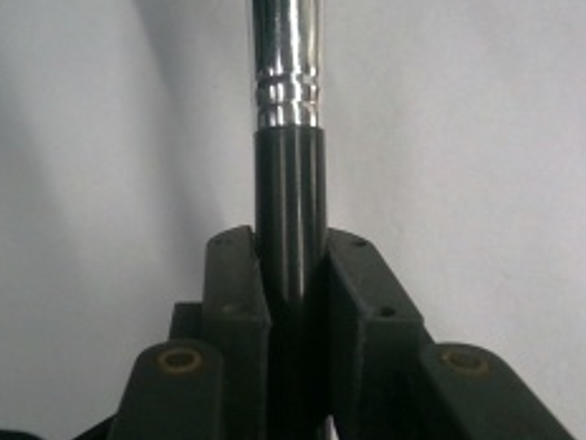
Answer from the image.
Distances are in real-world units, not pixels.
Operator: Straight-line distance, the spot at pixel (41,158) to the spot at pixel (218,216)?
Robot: 0.049 m
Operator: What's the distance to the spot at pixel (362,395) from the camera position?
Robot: 0.076 m
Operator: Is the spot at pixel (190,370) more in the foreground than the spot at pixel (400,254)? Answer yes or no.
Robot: yes
